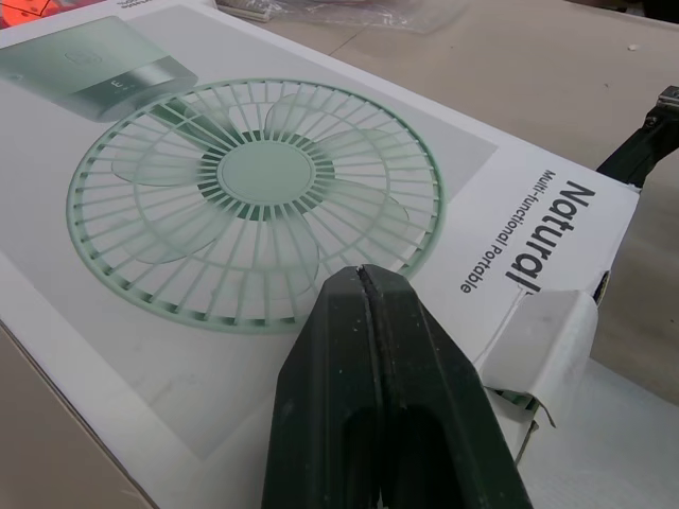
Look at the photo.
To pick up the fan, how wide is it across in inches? 4.3
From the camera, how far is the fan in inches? 4.9
